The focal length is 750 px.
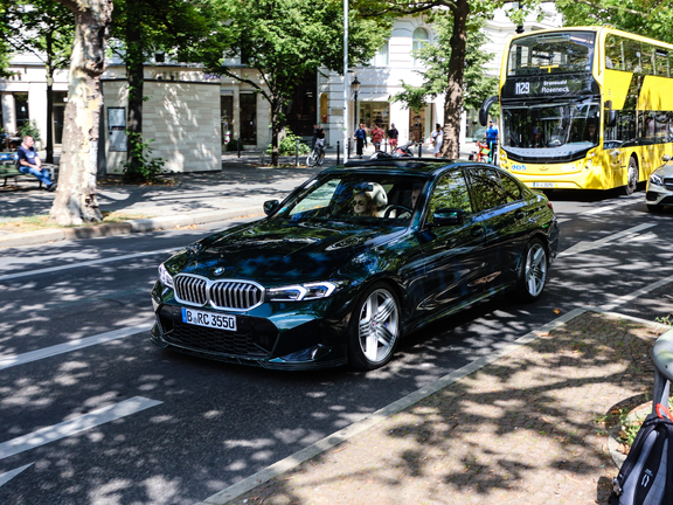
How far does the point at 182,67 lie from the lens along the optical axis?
42911mm

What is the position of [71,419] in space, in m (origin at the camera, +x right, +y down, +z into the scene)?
(-1.69, 1.07, 4.82)

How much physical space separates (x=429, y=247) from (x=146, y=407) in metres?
2.59

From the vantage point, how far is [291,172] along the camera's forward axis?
28.6 meters

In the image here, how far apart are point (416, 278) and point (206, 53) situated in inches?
803

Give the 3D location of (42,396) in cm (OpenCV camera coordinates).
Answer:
(-204, 100, 522)

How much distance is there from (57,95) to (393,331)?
4943 centimetres

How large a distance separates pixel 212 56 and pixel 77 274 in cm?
1732

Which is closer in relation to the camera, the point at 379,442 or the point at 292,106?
the point at 379,442

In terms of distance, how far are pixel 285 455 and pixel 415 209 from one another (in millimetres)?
2763

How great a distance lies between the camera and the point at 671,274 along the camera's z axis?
945cm

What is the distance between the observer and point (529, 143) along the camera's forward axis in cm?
1957

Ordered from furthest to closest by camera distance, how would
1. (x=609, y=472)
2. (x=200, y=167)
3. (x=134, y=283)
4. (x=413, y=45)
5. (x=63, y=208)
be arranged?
1. (x=413, y=45)
2. (x=200, y=167)
3. (x=63, y=208)
4. (x=134, y=283)
5. (x=609, y=472)

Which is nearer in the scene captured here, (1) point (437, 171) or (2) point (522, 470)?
(2) point (522, 470)

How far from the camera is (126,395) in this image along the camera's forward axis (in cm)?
522

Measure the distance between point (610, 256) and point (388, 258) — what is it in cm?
614

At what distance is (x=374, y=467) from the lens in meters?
3.95

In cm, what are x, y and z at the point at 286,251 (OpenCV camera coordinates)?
(-37, 0, 566)

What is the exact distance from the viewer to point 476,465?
3938 mm

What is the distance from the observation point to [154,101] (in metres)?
25.2

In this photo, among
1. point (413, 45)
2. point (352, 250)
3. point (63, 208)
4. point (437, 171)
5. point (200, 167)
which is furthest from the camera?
point (413, 45)

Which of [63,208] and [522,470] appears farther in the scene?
[63,208]

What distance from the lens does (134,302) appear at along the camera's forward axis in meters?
8.01
